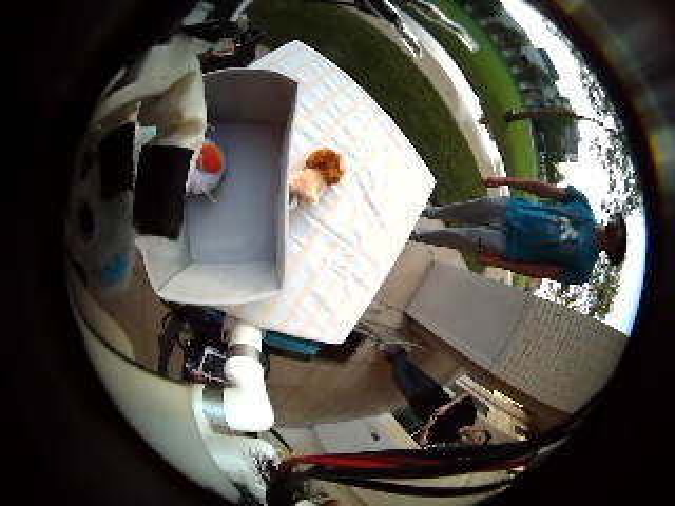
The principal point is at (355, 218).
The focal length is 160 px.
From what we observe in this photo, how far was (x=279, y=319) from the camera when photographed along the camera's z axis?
383 millimetres

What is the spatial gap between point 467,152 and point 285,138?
2599 millimetres

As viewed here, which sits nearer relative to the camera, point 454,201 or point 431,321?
point 431,321

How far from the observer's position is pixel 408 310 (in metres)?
1.777

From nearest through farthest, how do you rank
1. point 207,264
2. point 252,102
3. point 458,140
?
point 252,102, point 207,264, point 458,140

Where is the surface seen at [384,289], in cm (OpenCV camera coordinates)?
(34.4, 57.9, 156.8)

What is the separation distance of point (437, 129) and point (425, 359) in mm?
3831

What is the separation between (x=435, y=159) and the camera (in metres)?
1.520

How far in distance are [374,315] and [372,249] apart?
1.372 m

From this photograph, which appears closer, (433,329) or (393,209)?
(393,209)

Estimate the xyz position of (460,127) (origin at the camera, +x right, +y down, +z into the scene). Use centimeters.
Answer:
(153.4, -149.1, 166.3)

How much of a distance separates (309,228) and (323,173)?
139 millimetres

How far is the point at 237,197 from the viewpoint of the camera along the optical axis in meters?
0.290

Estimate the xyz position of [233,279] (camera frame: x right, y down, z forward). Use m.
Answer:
(-0.213, 0.082, 0.238)

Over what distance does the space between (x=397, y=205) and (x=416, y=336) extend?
2.418m

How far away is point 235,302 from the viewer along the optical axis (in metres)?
0.190

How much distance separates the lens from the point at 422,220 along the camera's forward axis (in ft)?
5.263

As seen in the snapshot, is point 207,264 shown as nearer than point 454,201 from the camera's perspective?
Yes

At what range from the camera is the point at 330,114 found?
0.354 m

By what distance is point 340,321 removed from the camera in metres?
0.473

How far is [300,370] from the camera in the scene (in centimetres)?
129.7

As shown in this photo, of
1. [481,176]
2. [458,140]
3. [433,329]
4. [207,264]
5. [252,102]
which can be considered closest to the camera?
[252,102]

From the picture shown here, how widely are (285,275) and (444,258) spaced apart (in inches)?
88.75
